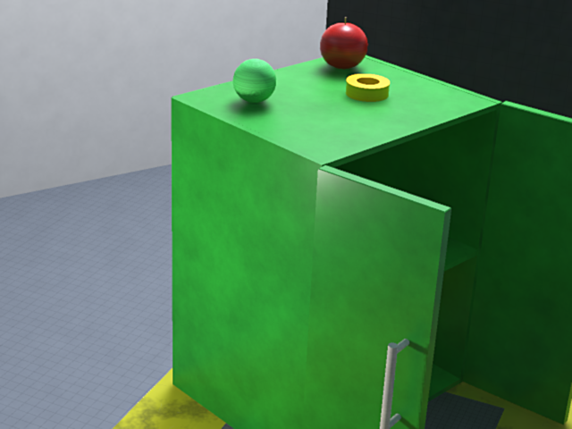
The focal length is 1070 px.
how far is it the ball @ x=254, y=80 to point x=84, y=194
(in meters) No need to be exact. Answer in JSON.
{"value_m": 2.8}
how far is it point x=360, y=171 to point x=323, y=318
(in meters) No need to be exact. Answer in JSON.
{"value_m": 0.4}
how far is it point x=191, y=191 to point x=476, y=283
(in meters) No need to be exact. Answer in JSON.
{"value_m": 0.4}
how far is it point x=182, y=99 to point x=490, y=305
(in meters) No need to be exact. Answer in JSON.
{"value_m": 0.5}
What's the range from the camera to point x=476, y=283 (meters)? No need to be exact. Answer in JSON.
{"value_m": 1.6}
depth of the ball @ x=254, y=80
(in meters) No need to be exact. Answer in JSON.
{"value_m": 1.4}
